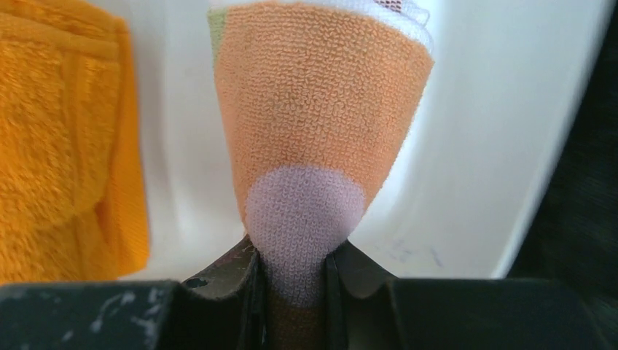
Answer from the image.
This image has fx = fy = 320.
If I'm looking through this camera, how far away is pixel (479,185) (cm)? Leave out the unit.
19.8
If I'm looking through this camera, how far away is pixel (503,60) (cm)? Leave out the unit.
17.9
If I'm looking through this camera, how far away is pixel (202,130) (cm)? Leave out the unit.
16.2
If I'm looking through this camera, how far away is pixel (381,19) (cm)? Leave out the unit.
8.0
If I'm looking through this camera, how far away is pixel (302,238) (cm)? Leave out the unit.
9.3
